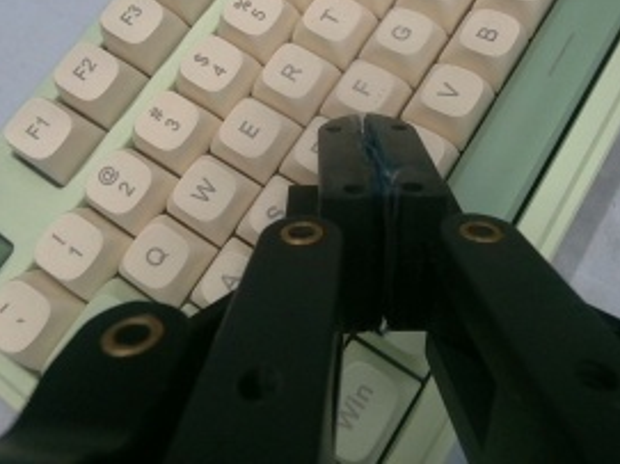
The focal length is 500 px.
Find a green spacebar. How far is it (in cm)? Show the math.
Position in the image: (495, 172)
Endpoints: (534, 41), (593, 75)
Size in the image = √((593 - 534)² + (75 - 41)²) = 68 px
Real size ≈ 1.6 cm
Depth = focal length × real size / size in the image = 500 × 1.6 / 68 = 11.8 cm
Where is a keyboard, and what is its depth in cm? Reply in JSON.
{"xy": [477, 24], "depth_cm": 12.6}
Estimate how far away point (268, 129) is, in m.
0.12
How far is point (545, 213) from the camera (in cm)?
11.6
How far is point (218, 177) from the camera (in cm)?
12.0
